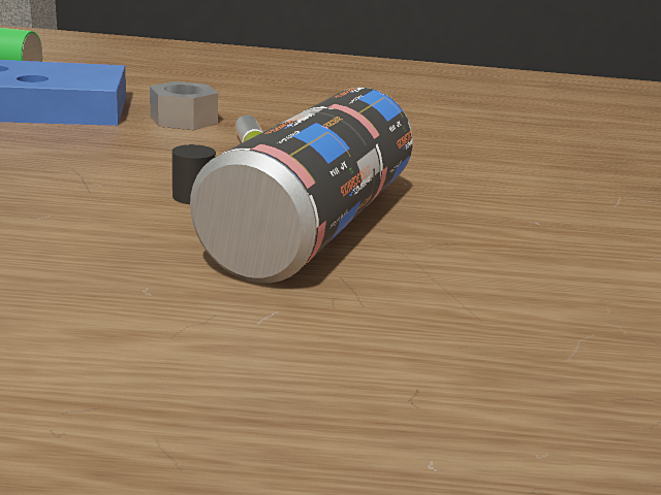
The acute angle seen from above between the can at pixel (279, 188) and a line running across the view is 68 degrees.
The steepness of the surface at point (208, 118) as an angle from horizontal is 90 degrees.
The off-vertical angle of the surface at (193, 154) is 88 degrees.
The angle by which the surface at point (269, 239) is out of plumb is 0 degrees.
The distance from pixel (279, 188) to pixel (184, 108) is 22 centimetres.
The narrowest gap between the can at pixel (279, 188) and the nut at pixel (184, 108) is 10 centimetres.
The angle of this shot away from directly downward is 65 degrees.
